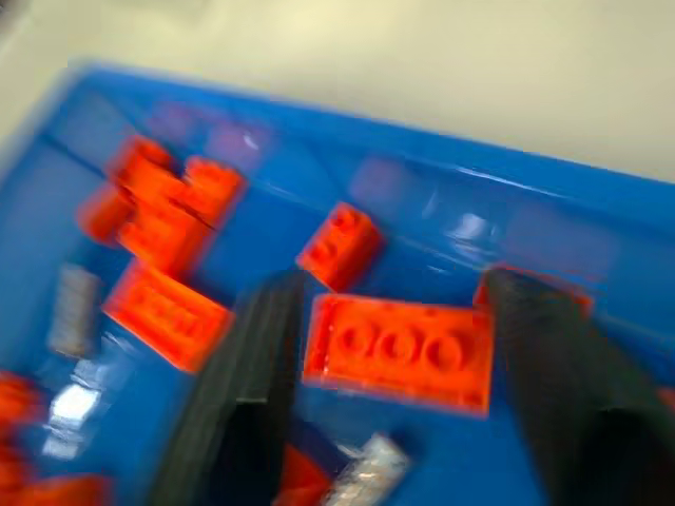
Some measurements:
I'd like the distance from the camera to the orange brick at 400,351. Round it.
12 centimetres
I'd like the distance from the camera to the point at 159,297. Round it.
18 centimetres
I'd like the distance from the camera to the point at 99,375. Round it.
20 centimetres
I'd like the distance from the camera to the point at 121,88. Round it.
19 centimetres
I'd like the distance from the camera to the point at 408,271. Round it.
15 centimetres
